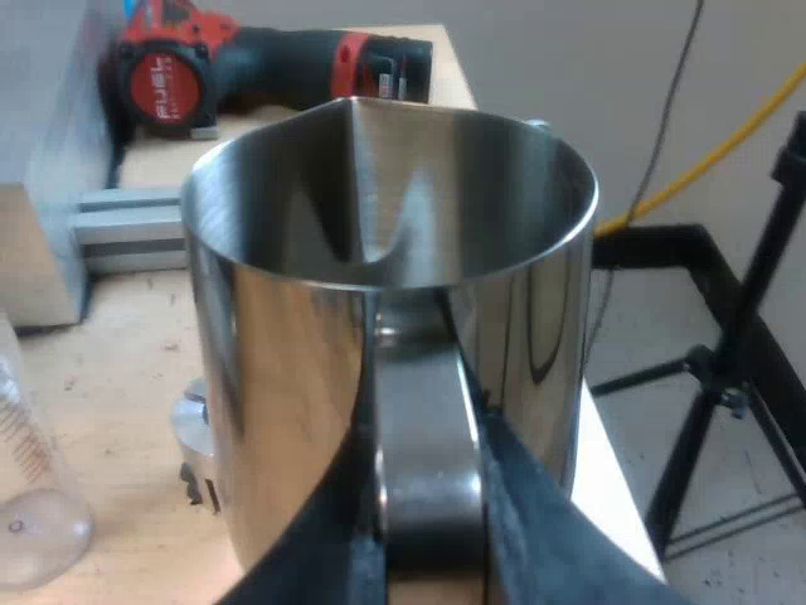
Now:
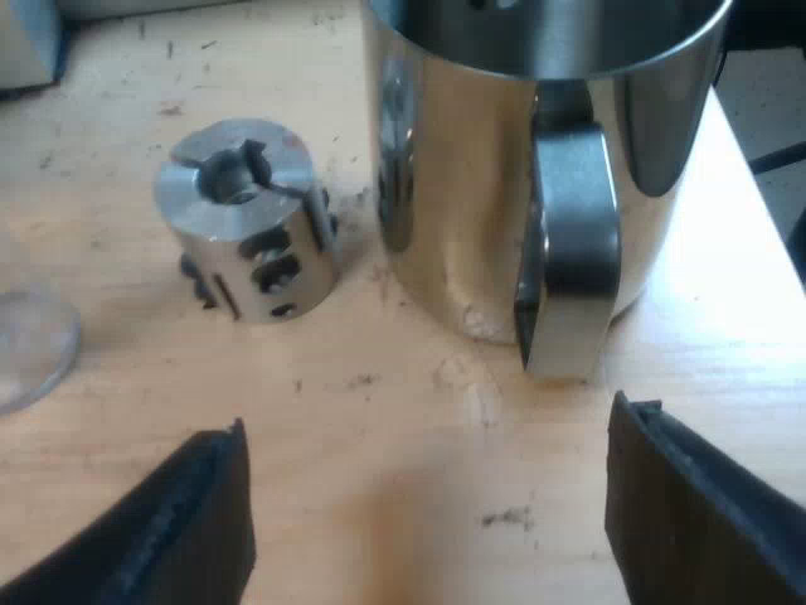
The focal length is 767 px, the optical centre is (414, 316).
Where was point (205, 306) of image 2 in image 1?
[192, 503]
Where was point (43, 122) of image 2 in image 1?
[68, 353]
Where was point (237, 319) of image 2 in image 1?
[216, 513]
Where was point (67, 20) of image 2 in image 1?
[91, 275]
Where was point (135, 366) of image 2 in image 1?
[135, 550]
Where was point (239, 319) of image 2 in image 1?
[218, 513]
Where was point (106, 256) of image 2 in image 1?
[115, 462]
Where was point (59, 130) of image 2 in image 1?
[82, 360]
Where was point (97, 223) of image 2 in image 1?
[109, 435]
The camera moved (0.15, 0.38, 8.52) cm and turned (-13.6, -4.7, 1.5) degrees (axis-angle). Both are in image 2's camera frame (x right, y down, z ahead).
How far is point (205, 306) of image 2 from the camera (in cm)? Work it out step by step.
In image 1: (192, 503)
Lens distortion: small
With the camera's turn undone = (192, 503) rotated by (13.6, 4.7, -1.5) degrees = (267, 320)
Parallax in x = 267 − 205 = 62 px
Pixels from centre = 267 − 414 = -147 px
Depth = (focal length × move right − pixels from centre × move ahead) / parallax = (767 × 0.15 − (-147) × 8.52) / 62 = (115.05 − (-1252.44)) / 62 = 1367.49 / 62 = 22.1 cm
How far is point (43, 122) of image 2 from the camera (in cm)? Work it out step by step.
In image 1: (68, 353)
Lens distortion: small
With the camera's turn undone = (68, 353) rotated by (13.6, 4.7, -1.5) degrees = (135, 179)
Parallax in x = 135 − 43 = 92 px
Pixels from centre = 135 − 414 = -279 px
Depth = (focal length × move right − pixels from centre × move ahead) / parallax = (767 × 0.15 − (-279) × 8.52) / 92 = (115.05 − (-2377.08)) / 92 = 2492.13 / 92 = 27.1 cm
